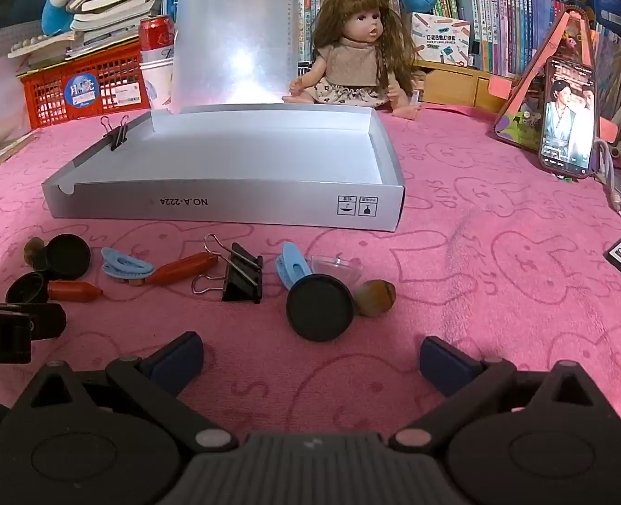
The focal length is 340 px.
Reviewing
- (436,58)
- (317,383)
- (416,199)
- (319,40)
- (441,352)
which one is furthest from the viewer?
(436,58)

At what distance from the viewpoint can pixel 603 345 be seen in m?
0.15

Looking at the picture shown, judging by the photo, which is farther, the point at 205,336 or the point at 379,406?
the point at 205,336

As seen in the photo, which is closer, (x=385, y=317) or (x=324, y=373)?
(x=324, y=373)

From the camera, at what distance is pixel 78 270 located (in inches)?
7.37

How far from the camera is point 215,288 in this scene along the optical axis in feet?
0.61

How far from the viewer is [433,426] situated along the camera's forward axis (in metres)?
0.06

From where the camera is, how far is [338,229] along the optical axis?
0.779 feet

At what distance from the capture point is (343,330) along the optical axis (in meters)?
0.16

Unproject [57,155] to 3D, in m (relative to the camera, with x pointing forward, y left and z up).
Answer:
(0.394, 0.377, 0.146)

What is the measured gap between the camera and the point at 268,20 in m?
0.51

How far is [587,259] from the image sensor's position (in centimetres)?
21.8

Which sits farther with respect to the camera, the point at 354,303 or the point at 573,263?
the point at 573,263

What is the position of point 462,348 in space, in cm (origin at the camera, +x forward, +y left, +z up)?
(15.8, -7.7, -4.9)

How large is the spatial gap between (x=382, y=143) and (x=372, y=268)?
6.32 inches

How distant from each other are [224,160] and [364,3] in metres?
0.35

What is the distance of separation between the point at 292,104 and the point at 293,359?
34.0 cm

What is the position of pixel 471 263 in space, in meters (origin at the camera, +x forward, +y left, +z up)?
(0.211, -0.107, -0.007)

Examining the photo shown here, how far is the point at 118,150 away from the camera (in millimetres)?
343

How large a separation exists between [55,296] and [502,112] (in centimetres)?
58.5

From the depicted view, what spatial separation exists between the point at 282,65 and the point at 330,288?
50.3cm

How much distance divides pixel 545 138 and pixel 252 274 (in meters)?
0.42

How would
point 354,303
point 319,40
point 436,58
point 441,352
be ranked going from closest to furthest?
1. point 441,352
2. point 354,303
3. point 319,40
4. point 436,58
